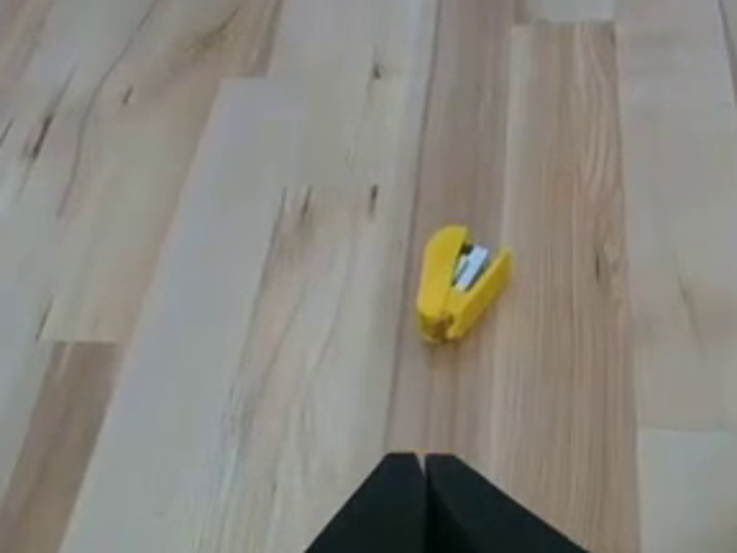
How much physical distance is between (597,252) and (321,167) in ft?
0.38

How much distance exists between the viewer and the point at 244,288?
311mm

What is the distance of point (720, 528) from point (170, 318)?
0.20 m

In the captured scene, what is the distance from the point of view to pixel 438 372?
0.28 metres

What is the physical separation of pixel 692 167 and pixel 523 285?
83mm

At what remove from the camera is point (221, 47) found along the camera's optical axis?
0.41m

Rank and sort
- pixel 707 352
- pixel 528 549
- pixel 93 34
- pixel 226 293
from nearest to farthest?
pixel 528 549
pixel 707 352
pixel 226 293
pixel 93 34

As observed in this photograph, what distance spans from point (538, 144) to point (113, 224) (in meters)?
0.17

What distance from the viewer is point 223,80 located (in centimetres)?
39.2

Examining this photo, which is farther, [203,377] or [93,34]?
[93,34]

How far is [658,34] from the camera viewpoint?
0.37 meters

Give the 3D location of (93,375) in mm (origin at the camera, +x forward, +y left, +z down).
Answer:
(296, 100, 36)

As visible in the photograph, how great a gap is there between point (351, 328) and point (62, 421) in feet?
0.35

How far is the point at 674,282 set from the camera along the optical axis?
0.28 meters

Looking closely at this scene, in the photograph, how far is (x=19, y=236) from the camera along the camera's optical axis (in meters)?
0.35

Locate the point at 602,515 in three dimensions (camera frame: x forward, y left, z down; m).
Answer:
(0.237, -0.068, 0.069)

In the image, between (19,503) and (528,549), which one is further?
(19,503)

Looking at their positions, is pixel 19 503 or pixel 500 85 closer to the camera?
pixel 19 503

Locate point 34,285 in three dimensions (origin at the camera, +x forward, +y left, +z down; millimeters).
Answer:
(328, 133, 4)

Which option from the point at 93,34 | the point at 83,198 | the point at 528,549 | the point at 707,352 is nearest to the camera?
the point at 528,549

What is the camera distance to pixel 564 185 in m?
0.32

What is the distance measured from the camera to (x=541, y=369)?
0.889ft

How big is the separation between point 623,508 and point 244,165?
0.674 ft
